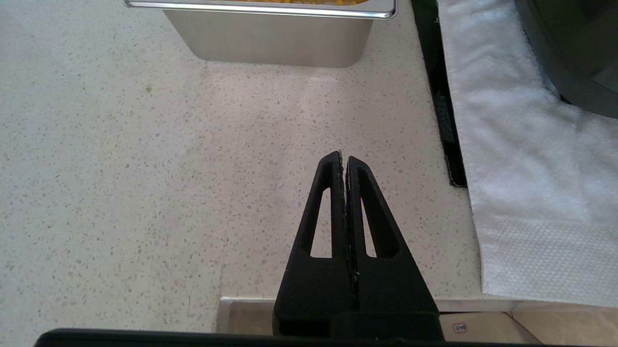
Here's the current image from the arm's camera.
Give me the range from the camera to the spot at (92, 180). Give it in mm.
Approximately 316 millimetres
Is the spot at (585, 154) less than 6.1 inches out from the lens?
Nope
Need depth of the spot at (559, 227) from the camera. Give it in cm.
Approximately 27.5 centimetres
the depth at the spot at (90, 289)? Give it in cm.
Approximately 27.1 centimetres
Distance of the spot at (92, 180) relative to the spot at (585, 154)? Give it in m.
Approximately 0.489 metres
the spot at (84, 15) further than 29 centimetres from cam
Yep
